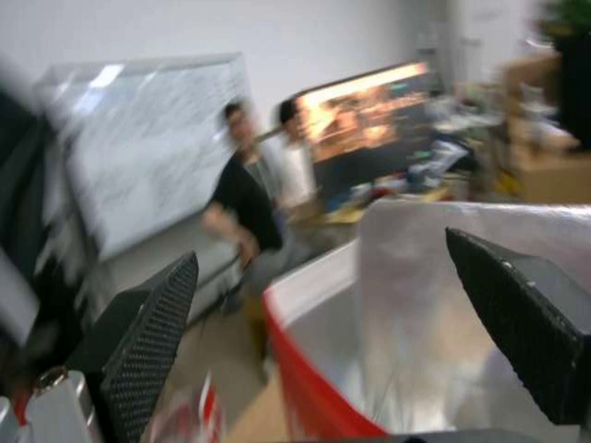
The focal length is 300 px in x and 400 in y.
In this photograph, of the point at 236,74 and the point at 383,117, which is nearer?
the point at 383,117

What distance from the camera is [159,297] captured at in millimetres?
88

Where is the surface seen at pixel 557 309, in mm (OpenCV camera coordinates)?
(63, 15, 71)

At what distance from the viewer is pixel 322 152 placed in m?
1.35

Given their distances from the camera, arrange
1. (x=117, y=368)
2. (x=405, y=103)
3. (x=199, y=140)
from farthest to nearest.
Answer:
(x=199, y=140)
(x=405, y=103)
(x=117, y=368)

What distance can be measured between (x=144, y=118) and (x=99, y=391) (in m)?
2.37

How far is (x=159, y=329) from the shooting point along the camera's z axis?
88 millimetres

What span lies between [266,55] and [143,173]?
4.482 ft

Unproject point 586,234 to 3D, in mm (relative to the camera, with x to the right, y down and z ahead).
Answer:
(252, 6, 255)

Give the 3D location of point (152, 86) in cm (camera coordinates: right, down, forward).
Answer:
(-101.9, -74.6, 215.0)

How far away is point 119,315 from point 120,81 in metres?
2.35

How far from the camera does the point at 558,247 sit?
271 millimetres

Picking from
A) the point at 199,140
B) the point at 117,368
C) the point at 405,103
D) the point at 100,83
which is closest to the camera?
the point at 117,368

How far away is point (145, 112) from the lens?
212.2cm

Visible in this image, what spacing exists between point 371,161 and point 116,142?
66.55 inches

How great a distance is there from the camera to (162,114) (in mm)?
2203

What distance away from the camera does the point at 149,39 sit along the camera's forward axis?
217.3 cm

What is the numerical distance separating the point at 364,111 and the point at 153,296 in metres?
1.34

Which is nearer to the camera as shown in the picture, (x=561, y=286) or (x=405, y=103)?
(x=561, y=286)

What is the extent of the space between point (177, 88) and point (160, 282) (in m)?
2.46

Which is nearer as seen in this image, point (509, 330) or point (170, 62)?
point (509, 330)

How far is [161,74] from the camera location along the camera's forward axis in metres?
2.19

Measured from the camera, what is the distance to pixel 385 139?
4.403 feet
